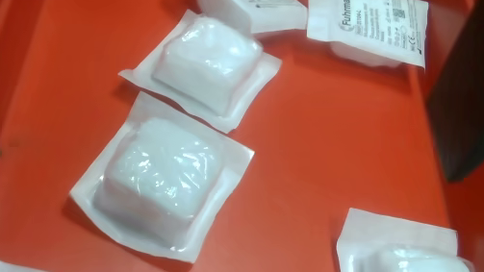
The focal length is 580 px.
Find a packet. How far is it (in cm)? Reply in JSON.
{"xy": [155, 188], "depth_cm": 27.5}
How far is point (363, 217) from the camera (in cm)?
31.3
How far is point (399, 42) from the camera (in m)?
0.386
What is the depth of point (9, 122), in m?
0.313
